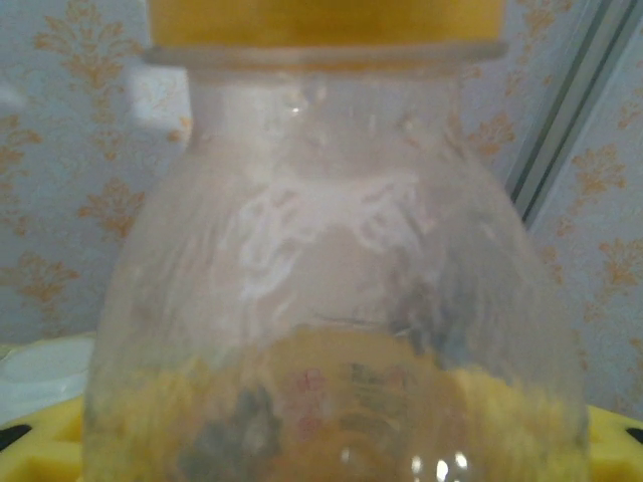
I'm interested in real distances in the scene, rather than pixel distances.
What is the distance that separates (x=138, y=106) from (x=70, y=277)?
0.543ft

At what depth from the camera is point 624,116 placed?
360mm

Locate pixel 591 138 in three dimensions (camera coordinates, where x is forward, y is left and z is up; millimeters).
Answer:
(390, -266, 100)

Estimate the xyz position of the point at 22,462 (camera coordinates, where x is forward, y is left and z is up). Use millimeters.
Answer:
(56, 43, -32)

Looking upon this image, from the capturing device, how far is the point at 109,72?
262 mm

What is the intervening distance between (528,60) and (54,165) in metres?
0.415

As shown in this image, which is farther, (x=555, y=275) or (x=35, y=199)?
(x=555, y=275)

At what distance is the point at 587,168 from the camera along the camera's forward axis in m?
0.396

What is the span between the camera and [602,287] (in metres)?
0.393

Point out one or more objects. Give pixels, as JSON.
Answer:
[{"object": "clear bottle", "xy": [332, 251]}]

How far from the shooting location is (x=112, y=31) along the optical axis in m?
0.249

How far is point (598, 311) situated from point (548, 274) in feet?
0.206

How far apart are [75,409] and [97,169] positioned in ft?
0.893

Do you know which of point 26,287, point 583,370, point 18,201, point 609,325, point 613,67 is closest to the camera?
point 18,201

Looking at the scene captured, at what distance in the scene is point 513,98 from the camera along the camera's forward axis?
0.389 meters

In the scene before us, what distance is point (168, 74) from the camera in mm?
275

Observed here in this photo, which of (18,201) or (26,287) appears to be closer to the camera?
(18,201)

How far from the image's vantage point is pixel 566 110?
38.7 cm
